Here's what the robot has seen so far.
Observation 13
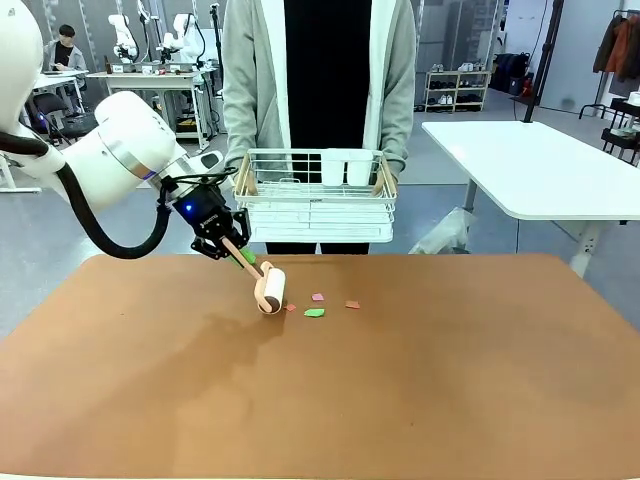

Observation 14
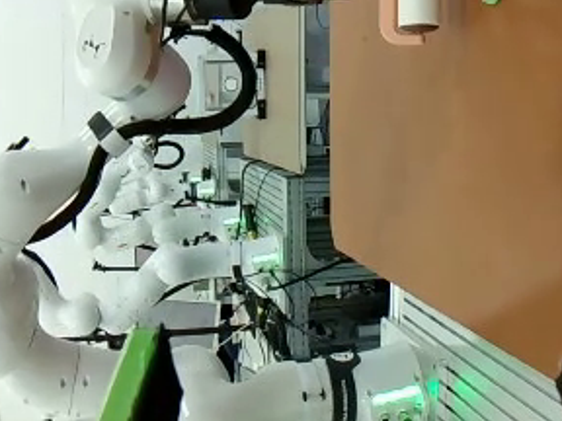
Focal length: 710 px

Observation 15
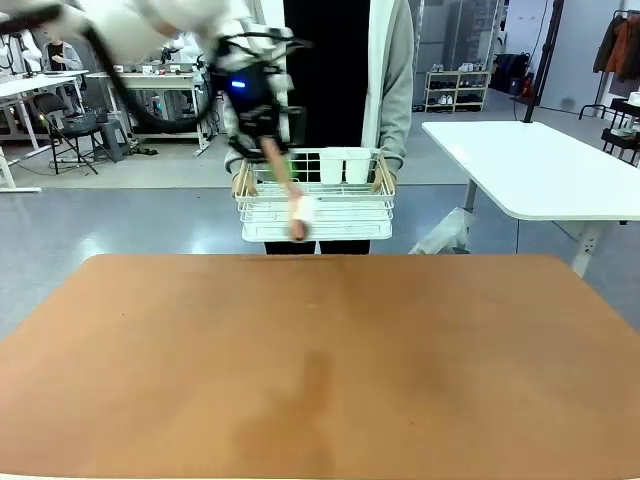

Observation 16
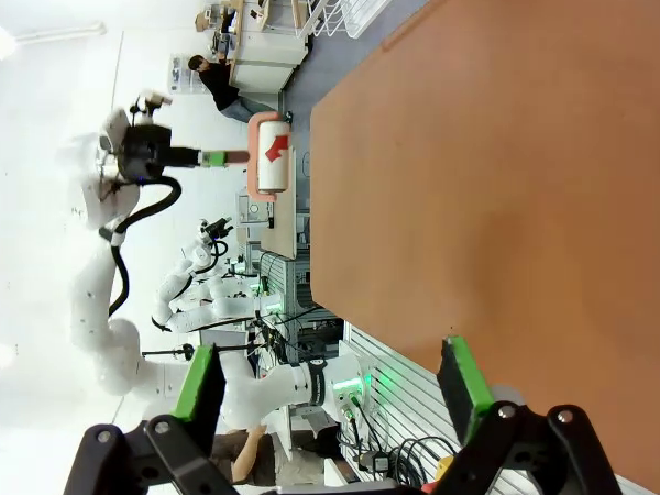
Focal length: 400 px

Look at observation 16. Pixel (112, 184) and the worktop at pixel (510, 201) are 637 millimeters apart.
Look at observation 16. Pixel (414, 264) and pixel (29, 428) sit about 5419 millimeters from each other.
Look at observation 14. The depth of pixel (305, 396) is 1025 millimeters.
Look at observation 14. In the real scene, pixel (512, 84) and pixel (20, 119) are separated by 4218 millimeters, point to point.
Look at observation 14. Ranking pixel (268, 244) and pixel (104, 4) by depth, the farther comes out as pixel (268, 244).
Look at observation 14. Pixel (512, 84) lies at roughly 628 millimeters from the camera.
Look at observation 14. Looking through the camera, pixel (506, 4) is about 633 millimeters away.
